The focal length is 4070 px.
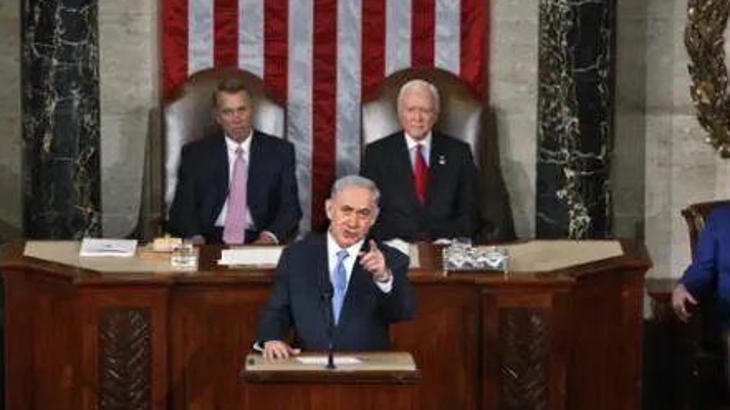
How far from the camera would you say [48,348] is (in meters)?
18.7

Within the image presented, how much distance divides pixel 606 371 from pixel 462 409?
900 mm

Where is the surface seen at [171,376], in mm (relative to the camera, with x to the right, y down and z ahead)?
(-870, 770, 18273)

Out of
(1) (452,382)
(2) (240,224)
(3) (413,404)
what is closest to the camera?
(3) (413,404)

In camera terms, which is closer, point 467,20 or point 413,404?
point 413,404

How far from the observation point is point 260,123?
74.8 ft

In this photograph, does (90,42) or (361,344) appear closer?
(361,344)

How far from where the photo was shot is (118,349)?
59.5ft

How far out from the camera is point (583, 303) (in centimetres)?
1874

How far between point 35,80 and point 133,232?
4.75 ft

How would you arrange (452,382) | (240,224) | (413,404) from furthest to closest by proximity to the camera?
1. (240,224)
2. (452,382)
3. (413,404)

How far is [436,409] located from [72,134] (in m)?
4.98

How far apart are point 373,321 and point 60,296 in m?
2.91

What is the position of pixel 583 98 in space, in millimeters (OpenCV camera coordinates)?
(1227, -600, 22856)

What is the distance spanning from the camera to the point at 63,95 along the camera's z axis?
22.7 meters

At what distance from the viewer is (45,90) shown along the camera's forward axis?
2263 cm

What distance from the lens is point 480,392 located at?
1825cm

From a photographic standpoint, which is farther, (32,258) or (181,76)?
(181,76)

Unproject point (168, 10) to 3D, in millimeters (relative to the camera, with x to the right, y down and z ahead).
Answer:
(-1141, -1127, 23555)

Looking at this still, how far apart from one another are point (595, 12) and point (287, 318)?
693 cm

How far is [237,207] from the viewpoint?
21.8 meters

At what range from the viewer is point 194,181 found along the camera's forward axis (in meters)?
21.8

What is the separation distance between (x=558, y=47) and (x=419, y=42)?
3.49ft
